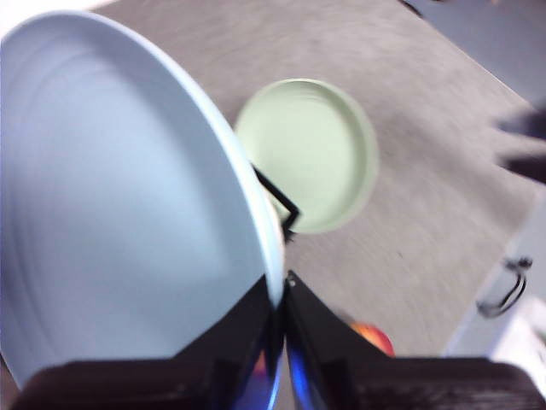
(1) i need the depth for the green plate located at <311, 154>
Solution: As far as I can tell, the green plate located at <311, 154> is 514 mm from the camera.
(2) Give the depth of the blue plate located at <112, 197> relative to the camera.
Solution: In this image, the depth of the blue plate located at <112, 197> is roughly 165 mm.
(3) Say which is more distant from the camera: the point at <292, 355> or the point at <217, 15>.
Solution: Measured from the camera, the farther of the point at <292, 355> and the point at <217, 15> is the point at <217, 15>.
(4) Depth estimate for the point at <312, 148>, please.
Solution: The distance from the camera to the point at <312, 148> is 512 mm.
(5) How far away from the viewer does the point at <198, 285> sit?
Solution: The point at <198, 285> appears at a camera distance of 152 mm.
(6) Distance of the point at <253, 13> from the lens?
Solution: From the lens, the point at <253, 13> is about 770 mm away.
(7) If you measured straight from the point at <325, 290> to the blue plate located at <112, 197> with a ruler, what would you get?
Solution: The distance of the point at <325, 290> from the blue plate located at <112, 197> is about 414 mm.
